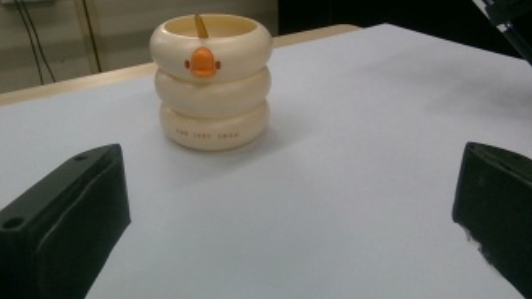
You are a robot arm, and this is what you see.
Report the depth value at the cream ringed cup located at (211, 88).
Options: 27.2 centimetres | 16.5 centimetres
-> 27.2 centimetres
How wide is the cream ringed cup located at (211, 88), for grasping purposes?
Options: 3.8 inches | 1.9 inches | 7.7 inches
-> 3.8 inches
